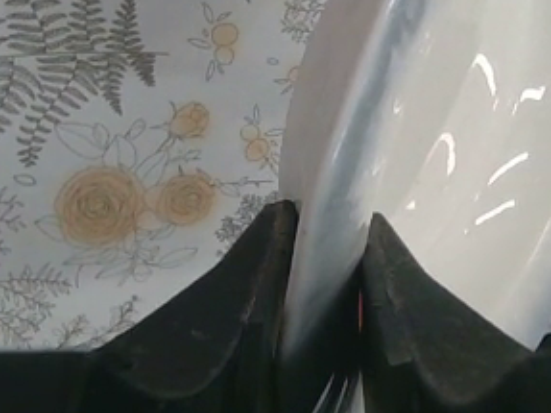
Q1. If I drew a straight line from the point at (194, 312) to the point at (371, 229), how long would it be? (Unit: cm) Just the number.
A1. 4.5

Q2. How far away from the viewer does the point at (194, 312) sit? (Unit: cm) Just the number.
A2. 9.5

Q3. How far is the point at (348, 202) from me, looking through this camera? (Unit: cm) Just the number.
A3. 11.6

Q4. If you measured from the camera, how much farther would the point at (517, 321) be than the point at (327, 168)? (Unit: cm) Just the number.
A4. 10.0

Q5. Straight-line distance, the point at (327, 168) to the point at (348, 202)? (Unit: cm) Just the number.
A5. 0.7

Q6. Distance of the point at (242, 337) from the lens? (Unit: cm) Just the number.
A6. 8.5

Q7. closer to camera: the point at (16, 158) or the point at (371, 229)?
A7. point at (371, 229)

